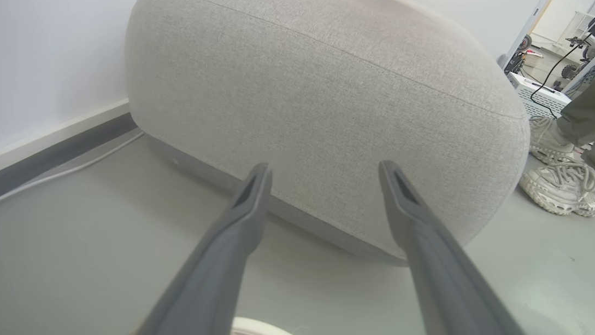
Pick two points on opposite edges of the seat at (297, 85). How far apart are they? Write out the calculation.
True size ~ 52.6 cm
Opposite edges: (135, 3), (511, 193)
Size in the image = sqrt((511 - 135)**2 + (193 - 3)**2) = 421 px
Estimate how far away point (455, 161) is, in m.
0.281
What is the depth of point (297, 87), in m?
0.298
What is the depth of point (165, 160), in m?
0.536
